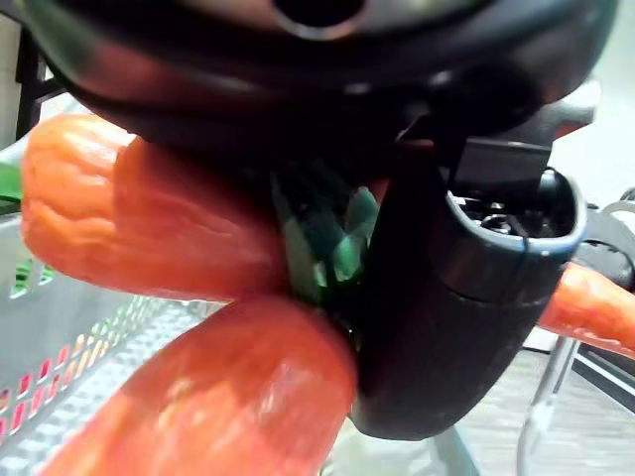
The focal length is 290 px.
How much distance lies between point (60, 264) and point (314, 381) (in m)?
0.057

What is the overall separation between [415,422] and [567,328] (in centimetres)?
6.2

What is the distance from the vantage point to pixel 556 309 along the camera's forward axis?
3.51 inches

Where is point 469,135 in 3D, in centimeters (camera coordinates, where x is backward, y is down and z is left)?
(-5.0, -2.0, -2.4)

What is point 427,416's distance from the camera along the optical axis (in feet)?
0.207

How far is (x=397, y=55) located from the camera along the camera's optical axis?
4.0 centimetres

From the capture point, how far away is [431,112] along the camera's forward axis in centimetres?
4.8

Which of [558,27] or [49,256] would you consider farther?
[49,256]

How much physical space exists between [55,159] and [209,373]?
0.052m

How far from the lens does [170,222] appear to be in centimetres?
6.0

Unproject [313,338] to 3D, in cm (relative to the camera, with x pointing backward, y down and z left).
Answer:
(-6.4, 1.8, 0.3)

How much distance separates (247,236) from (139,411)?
43 mm

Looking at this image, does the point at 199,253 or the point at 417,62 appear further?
the point at 199,253

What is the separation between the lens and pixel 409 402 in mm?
62

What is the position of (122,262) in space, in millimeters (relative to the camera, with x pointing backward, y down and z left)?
(-61, 2, 42)

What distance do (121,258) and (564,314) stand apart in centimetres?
11.7

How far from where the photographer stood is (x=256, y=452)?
5.9cm

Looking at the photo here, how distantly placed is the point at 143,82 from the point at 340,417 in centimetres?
7.2

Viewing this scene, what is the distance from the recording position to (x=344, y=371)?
2.57 inches

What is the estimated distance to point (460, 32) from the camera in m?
0.037

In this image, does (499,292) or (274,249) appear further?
(274,249)
